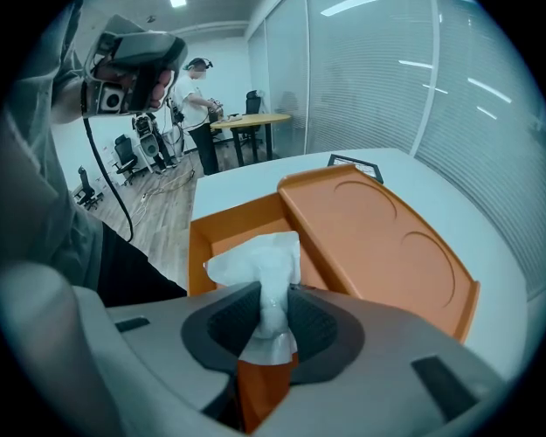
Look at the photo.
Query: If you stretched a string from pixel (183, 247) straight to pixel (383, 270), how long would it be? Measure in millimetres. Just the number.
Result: 1410
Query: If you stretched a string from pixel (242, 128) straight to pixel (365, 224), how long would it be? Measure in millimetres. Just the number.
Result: 2788
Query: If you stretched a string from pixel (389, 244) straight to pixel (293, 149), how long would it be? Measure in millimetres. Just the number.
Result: 1883
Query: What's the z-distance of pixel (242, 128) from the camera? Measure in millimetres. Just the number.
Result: 2208
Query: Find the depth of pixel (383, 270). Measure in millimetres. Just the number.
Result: 89
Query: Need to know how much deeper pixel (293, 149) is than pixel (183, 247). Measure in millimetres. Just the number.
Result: 593
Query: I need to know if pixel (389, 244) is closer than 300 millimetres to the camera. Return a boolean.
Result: True
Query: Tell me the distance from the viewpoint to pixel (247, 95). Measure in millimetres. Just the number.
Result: 2122
